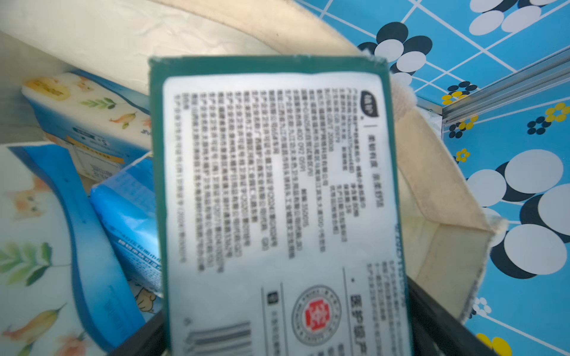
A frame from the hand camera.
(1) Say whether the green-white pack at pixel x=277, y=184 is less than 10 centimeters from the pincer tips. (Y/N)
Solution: Y.
